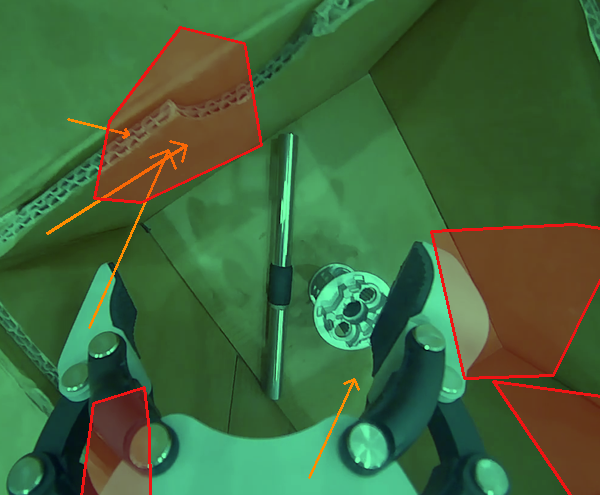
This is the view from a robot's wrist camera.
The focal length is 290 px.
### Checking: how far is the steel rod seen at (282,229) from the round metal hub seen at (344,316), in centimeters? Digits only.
9.0

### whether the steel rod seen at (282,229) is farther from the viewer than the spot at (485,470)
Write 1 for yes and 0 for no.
1

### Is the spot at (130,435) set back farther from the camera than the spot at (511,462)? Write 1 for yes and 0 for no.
0

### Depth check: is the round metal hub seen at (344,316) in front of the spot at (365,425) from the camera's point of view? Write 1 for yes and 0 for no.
0

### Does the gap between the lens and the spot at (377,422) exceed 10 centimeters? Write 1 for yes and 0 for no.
0

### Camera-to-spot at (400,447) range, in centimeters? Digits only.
6.7

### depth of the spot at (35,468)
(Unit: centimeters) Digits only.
6.1

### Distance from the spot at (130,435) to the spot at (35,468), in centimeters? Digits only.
2.7

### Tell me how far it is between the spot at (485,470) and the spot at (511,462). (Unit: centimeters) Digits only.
24.8

